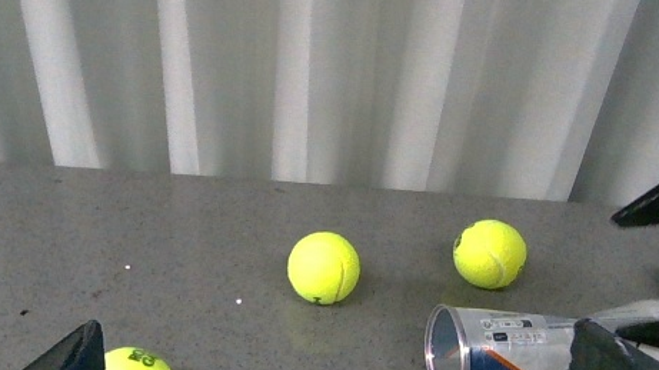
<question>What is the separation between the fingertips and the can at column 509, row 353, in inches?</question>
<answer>13.4 in</answer>
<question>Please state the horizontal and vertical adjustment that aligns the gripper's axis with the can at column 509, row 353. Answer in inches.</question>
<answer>6.0 in right and 8.1 in down</answer>
